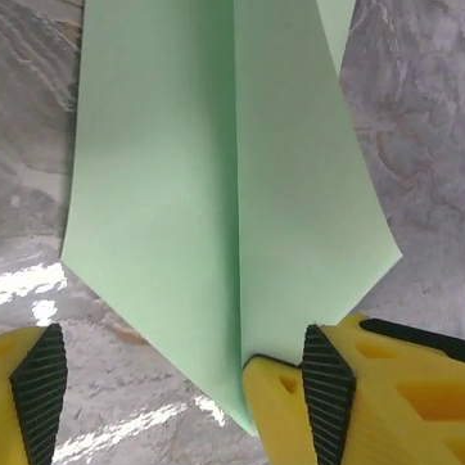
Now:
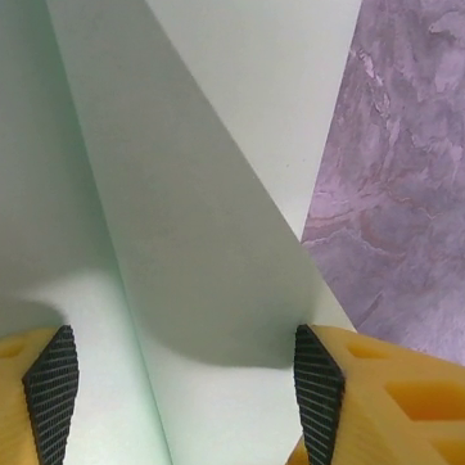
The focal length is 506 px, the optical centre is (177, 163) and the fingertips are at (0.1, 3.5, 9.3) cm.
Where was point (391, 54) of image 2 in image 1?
[400, 8]
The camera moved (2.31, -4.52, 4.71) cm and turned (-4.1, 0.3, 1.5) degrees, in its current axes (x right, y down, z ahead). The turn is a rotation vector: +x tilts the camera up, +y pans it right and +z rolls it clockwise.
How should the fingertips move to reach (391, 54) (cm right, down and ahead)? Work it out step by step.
In image 1: (400, 8)
Lens distortion: small
Corrected for the turn = (400, 8) rotated by (4.1, -0.3, -1.5) degrees = (398, -38)
Parallax in y = -38 - 54 = -92 px
Pixels from centre = -38 - 163 = -201 px
Depth = (focal length * move down - pixels from centre * move ahead) / parallax = (506 * (-4.52) - (-201) * 4.71) / (-92) = (-2287.12 - (-946.71)) / (-92) = -1340.41 / (-92) = 14.6 cm
Right of the camera = (x - centre x) * depth / focal length = (391 - 177) * 14.6 / 506 = 6.2 cm
Down from the camera = (y - centre y) * depth / focal length = (54 - 163) * 14.6 / 506 = -3.1 cm
From the fingertips = (right, down, depth) - fingertips = (6.2, -3.1, 14.6) - (0.1, 3.5, 9.3) = (6.1, -6.6, 5.3) cm
If I closed now, would that point be between the fingertips? no
